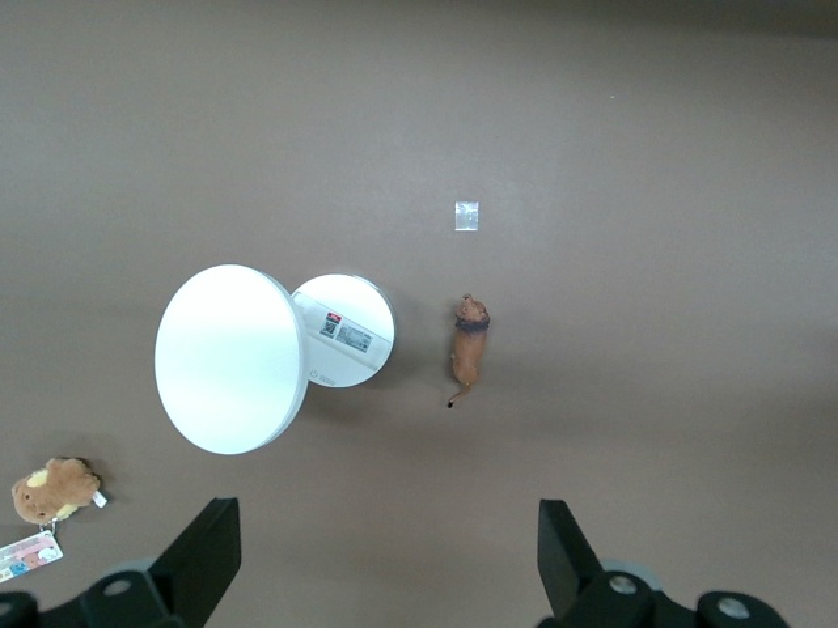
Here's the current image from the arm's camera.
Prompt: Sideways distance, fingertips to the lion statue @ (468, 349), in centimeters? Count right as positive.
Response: +5.4

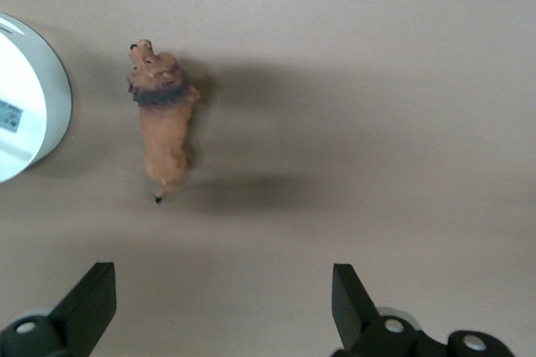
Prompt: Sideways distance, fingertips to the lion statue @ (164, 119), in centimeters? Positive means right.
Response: -3.9

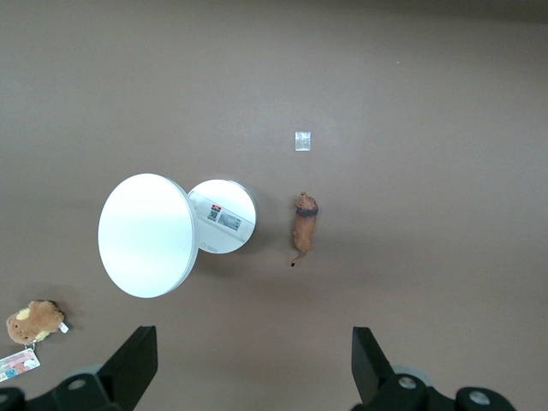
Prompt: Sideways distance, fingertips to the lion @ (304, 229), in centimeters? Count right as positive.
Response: +5.1

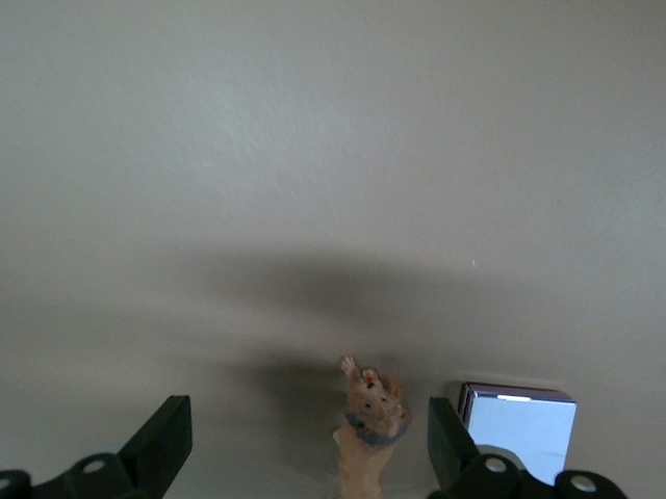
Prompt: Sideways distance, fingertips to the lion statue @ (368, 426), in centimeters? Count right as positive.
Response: +2.6

